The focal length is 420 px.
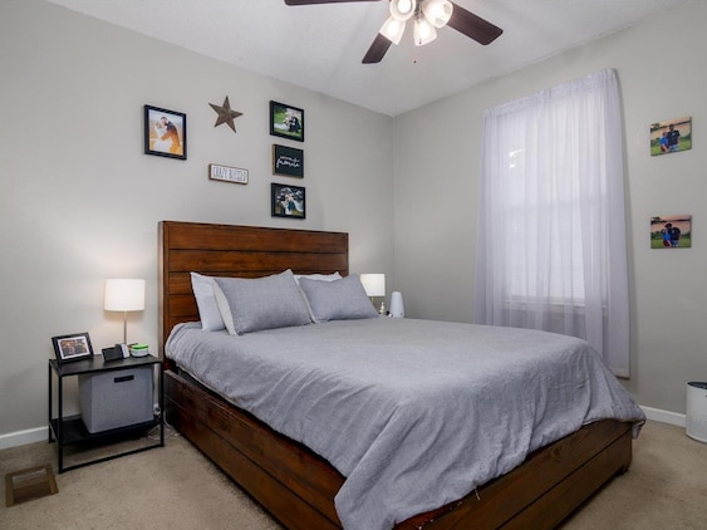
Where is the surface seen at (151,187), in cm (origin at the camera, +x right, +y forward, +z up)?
(-148, 304, 57)

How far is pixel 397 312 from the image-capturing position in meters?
4.12

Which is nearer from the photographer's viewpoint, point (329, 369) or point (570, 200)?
point (329, 369)

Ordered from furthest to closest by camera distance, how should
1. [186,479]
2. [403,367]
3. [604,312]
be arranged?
[604,312], [186,479], [403,367]

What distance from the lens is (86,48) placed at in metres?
2.78

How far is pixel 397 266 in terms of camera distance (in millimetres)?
4755

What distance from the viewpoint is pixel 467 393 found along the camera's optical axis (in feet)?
4.68

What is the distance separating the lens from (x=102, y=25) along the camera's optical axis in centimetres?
284

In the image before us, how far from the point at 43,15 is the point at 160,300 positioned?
197 cm

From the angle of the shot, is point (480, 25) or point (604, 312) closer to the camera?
point (480, 25)

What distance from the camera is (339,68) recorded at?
142 inches

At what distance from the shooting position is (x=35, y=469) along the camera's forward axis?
2167 millimetres

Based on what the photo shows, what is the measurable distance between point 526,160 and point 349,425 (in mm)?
2999

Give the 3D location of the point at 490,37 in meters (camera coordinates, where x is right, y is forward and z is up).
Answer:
(0.80, 2.49, 1.34)

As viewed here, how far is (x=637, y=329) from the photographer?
3058mm

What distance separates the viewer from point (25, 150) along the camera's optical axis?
8.36 feet

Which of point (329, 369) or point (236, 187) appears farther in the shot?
point (236, 187)

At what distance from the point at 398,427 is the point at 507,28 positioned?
3010 millimetres

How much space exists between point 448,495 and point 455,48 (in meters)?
3.18

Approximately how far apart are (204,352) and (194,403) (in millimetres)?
311

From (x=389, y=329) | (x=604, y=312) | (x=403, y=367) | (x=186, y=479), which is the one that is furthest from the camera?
(x=604, y=312)

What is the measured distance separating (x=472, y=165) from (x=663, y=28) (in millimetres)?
1611

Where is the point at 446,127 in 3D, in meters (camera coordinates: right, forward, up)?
(0.92, 4.23, 1.37)
